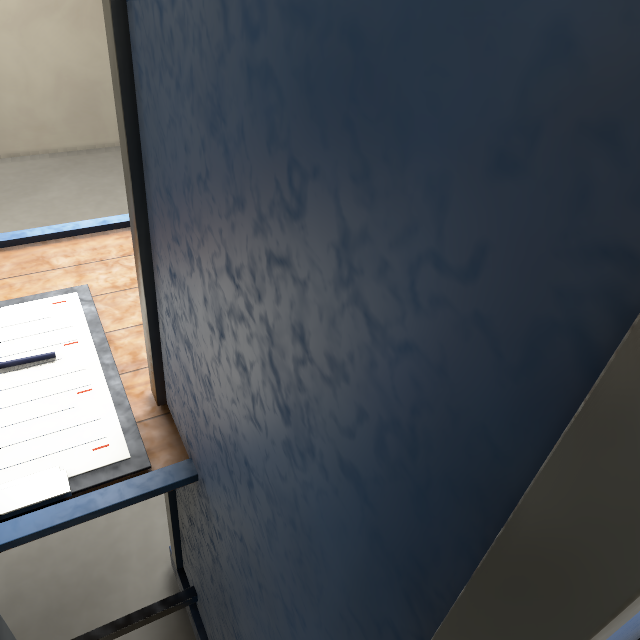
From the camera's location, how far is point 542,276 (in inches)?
8.61

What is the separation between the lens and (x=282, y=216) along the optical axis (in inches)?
16.75

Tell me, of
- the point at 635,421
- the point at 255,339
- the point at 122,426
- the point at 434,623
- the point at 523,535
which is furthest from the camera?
the point at 122,426

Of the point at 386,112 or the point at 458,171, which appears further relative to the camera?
the point at 386,112

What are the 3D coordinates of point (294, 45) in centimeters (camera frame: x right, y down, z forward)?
(-1.6, -16.7, 34.8)

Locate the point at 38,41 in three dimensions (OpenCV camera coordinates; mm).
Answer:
(-1598, -1581, 3238)

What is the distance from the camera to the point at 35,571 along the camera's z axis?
1732 millimetres

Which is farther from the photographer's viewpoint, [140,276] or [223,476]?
[140,276]

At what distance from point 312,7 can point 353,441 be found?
0.278 metres

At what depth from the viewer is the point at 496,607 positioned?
26.3cm

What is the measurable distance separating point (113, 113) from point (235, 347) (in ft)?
11.709

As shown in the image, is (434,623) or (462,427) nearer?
(462,427)

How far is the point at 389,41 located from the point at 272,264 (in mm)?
229

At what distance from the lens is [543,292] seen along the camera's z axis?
8.66 inches

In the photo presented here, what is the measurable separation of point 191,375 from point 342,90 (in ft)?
2.108

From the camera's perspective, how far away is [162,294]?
36.90 inches

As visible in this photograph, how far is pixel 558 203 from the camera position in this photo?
204 mm

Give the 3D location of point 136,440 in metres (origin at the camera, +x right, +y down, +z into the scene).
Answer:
(-0.354, 0.232, 1.100)

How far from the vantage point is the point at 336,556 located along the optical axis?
1.626ft

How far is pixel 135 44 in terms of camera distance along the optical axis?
701 mm

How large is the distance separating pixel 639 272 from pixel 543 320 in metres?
0.046

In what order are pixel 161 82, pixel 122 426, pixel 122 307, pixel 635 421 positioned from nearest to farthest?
pixel 635 421
pixel 161 82
pixel 122 426
pixel 122 307

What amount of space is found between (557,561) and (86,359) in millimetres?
1176
